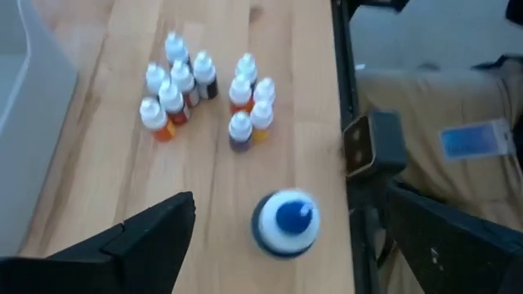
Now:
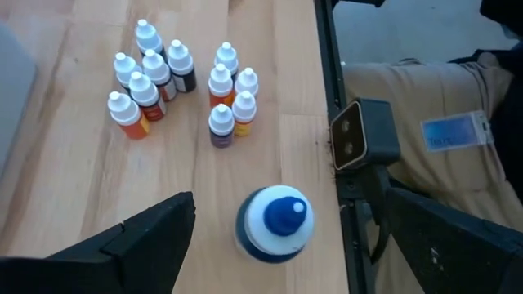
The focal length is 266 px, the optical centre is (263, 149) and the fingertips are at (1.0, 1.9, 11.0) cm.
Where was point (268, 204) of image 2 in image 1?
[279, 206]
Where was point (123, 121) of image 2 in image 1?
[152, 126]
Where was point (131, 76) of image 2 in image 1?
[161, 85]
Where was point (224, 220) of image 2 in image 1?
[240, 219]
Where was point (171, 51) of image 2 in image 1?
[196, 62]
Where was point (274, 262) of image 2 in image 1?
[283, 259]
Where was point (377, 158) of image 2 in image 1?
[385, 166]
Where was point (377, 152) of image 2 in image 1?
[385, 161]
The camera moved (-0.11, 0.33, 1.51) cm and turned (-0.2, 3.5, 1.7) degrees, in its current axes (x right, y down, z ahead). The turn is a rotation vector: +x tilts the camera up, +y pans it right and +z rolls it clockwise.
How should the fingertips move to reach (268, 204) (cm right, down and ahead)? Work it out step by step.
Match in image 1: (279, 206)
Lens distortion: small
Corrected for the turn = (279, 206) rotated by (0.2, -3.5, -1.7) degrees = (264, 205)
Parallax in x = 264 - 268 = -4 px, too small to triangulate
Estimated depth ≈ 10.2 cm
Right of the camera = (x - centre x) × depth / focal length = (268 - 263) × 10.2 / 266 = 0.2 cm
Down from the camera = (y - centre y) × depth / focal length = (204 - 149) × 10.2 / 266 = 2.1 cm
From the fingertips = (right, down, depth) - fingertips = (0.2, 2.1, 10.2) - (1.0, 1.9, 11.0) = (-0.8, 0.2, -0.8) cm
Between the fingers? yes
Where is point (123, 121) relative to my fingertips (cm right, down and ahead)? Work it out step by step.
Match in image 1: (152, 126)
Lens distortion: small
Corrected for the turn = (152, 126) rotated by (0.2, -3.5, -1.7) degrees = (132, 128)
Parallax in x = 132 - 123 = 9 px, too small to triangulate
Estimated depth ≈ 17.8 cm
Right of the camera = (x - centre x) × depth / focal length = (123 - 263) × 17.8 / 266 = -9.4 cm
Down from the camera = (y - centre y) × depth / focal length = (121 - 149) × 17.8 / 266 = -1.9 cm
From the fingertips = (right, down, depth) - fingertips = (-9.4, -1.9, 17.8) - (1.0, 1.9, 11.0) = (-10.4, -3.8, 6.8) cm
Between the fingers? no
